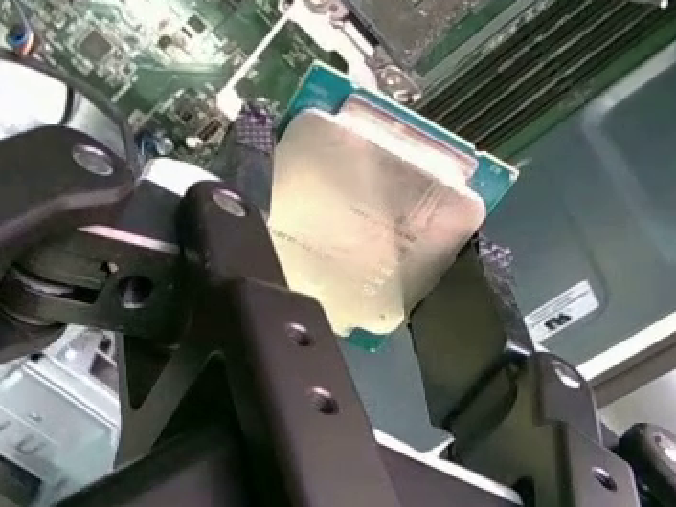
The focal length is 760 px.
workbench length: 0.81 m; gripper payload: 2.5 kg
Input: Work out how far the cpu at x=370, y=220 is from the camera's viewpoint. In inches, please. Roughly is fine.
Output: 6
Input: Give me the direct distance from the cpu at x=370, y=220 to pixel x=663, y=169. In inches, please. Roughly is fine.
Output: 7
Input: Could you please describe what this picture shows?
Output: A dark robotic gripper is holding a computer processor with a metal lid above a green circuit board and grey metal panels.
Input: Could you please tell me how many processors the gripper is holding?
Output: Just one.
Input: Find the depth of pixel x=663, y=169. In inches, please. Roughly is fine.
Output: 11
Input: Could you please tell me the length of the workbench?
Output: The workbench is 0.81 m long.
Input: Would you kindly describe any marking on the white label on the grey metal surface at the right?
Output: The white label carries a bold black symbol that resembles a backwards letter R joined to a U.
